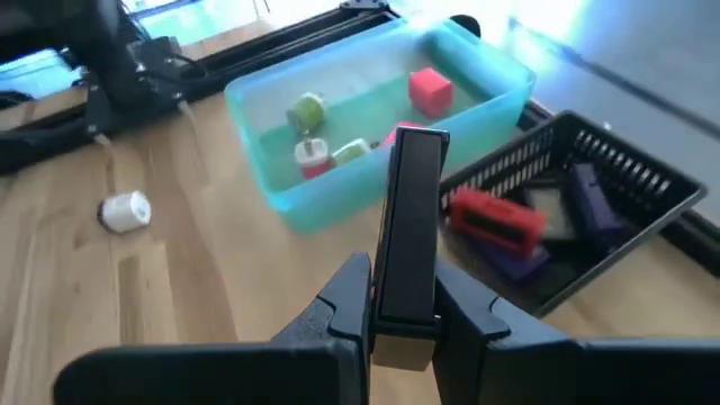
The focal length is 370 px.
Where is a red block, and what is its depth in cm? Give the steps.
Pixel: (431, 88)
Edge pixels: (411, 76), (449, 107)
Apparent size = sqrt((449 - 411)**2 + (107 - 76)**2) = 49 px
Real size ~ 5.4 cm
Depth = focal length * real size / apparent size = 370 * 5.4 / 49 = 40.8 cm
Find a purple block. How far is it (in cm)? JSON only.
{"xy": [603, 225], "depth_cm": 24.7}
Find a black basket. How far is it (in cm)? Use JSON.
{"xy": [650, 191], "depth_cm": 26.2}
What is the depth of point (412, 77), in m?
0.395
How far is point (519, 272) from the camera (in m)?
0.254
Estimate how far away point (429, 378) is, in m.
0.239
